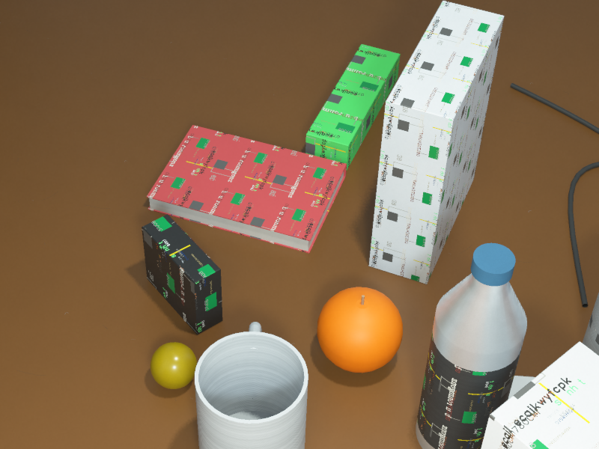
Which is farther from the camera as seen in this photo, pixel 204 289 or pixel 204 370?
pixel 204 289

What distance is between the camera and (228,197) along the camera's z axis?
1.123m

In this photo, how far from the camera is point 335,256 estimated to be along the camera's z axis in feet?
3.594

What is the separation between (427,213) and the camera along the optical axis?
101.0 cm

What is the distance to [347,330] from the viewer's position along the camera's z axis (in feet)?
3.128

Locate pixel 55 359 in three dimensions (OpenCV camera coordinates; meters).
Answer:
(-0.216, 0.120, 1.000)

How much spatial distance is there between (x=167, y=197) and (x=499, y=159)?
1.162 feet

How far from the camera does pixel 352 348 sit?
95.4 cm

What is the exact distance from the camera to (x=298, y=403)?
0.845 meters

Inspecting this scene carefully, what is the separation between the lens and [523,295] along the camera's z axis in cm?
106.7

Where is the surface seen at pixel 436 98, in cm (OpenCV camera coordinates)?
(11.4, -10.5, 94.4)

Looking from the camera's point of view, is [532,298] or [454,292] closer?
[454,292]

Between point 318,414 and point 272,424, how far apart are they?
0.134 m

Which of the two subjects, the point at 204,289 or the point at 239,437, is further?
the point at 204,289

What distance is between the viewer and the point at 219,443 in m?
0.861

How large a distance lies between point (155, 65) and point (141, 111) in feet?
0.273

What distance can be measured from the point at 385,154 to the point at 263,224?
0.171 metres

